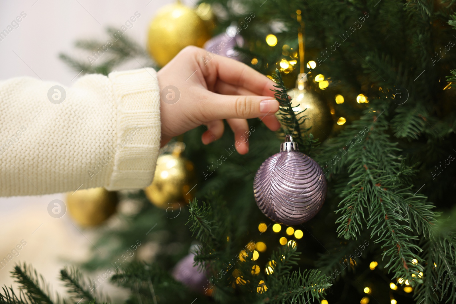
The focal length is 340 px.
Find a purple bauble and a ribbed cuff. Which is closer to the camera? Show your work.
Purple bauble: pixel (290, 185), depth ≈ 25.4 cm
Ribbed cuff: pixel (136, 128), depth ≈ 30.5 cm
Compare the depths: 25.4 < 30.5
Closer: purple bauble
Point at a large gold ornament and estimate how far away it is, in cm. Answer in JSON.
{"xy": [312, 111], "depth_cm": 30.0}
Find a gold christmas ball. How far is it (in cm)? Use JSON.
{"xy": [171, 181], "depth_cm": 40.7}
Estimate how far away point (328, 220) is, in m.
0.359
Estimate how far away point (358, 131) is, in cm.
27.4
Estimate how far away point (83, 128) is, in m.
0.299
